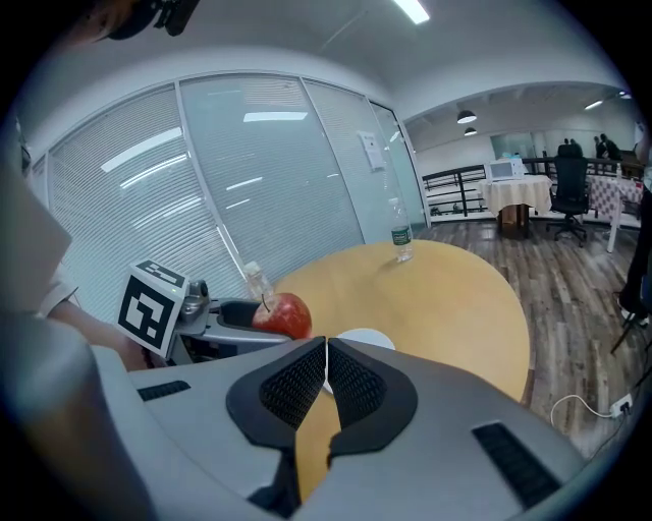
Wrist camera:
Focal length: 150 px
Between the spot at (x=351, y=225) and the spot at (x=252, y=334), the one that lies farther from the camera is the spot at (x=351, y=225).
The spot at (x=464, y=225) and the spot at (x=282, y=172) sit about 278.0 centimeters from each other.
The depth of the spot at (x=452, y=244) is 170.4 centimeters.
As far as I can tell, the spot at (x=234, y=263) is 81.9 centimeters from the camera.
Comparing the spot at (x=464, y=225) and the spot at (x=282, y=172), the smaller distance from the camera belongs to the spot at (x=282, y=172).
The actual distance between the spot at (x=452, y=244) and the spot at (x=351, y=225) is close to 148.0 centimeters.
